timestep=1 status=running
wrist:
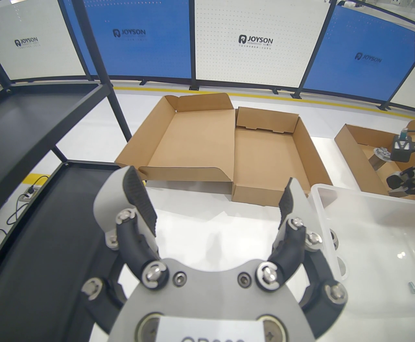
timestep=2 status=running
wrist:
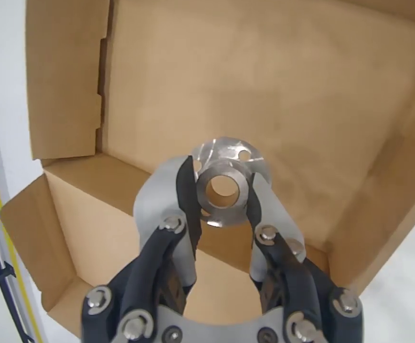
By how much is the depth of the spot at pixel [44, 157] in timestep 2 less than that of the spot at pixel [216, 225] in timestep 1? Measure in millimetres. 87
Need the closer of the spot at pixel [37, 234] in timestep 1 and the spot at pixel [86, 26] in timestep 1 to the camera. spot at pixel [86, 26] in timestep 1
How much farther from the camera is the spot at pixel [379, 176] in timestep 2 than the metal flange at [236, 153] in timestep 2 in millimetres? 36
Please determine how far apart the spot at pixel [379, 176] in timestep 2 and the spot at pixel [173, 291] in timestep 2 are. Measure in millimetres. 177
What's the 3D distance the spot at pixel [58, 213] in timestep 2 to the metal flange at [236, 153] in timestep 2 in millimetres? 248
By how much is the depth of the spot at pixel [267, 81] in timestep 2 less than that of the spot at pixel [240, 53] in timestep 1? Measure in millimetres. 1586
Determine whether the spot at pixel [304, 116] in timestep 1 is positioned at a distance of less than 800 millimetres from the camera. No
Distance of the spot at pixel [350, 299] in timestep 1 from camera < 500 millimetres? Yes
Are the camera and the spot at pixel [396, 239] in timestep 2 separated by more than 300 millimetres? No
